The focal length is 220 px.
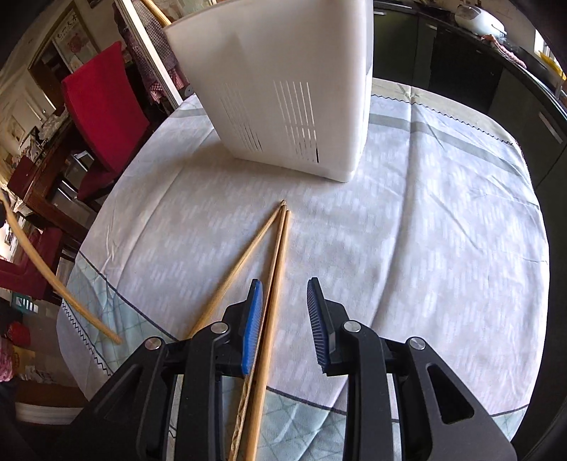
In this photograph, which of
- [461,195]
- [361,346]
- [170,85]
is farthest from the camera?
[170,85]

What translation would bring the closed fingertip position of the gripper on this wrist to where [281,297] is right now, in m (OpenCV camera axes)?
(-0.001, 0.009, 0.023)

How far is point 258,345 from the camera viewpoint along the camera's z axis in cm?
13.8

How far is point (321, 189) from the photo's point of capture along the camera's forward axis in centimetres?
18.6

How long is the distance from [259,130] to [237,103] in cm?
3.1

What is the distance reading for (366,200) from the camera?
17.3cm

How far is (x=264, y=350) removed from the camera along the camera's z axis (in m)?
0.134

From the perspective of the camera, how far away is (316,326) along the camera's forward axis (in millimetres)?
88

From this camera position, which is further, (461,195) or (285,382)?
(461,195)

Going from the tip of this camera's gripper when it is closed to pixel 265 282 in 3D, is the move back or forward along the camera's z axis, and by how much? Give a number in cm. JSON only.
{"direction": "forward", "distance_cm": 3.0}

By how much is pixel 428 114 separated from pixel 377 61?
4.874 feet

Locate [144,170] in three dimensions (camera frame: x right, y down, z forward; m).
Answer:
(-0.199, -0.093, 0.263)

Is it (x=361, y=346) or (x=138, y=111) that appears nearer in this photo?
(x=361, y=346)

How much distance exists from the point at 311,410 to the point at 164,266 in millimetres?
174

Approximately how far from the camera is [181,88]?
2.500 feet

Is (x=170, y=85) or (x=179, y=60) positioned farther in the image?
(x=170, y=85)

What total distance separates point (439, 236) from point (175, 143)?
338 mm

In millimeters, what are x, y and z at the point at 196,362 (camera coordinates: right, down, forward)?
(-28, 42, 58)

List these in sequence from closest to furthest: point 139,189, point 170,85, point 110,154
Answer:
point 139,189
point 170,85
point 110,154

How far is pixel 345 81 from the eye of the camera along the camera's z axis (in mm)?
94

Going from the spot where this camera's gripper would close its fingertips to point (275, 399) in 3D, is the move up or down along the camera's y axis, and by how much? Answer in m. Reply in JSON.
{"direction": "down", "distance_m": 0.078}

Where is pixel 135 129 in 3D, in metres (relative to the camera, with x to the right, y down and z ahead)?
(-0.778, -0.557, 0.873)

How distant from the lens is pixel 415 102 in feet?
0.725

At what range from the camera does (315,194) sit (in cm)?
18.5

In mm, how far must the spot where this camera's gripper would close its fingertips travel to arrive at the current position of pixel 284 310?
26

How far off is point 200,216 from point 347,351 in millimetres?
176

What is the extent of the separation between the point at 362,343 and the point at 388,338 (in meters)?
0.080
